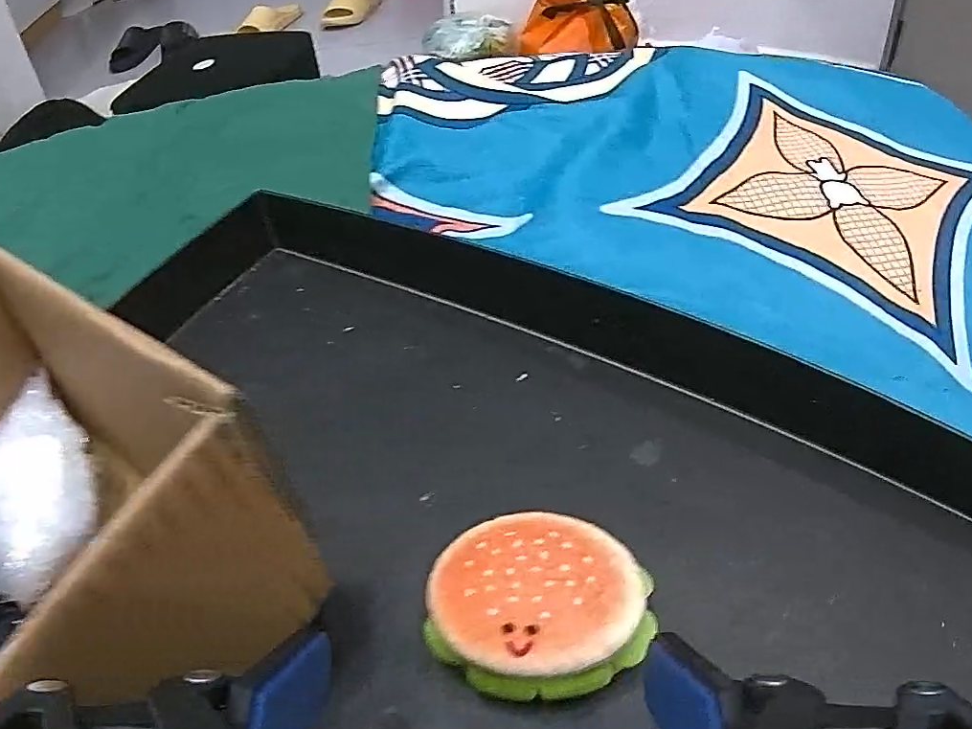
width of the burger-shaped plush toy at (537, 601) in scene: 5.9 cm
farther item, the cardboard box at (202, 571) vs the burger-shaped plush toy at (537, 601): the burger-shaped plush toy
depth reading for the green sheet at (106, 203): 38.3 cm
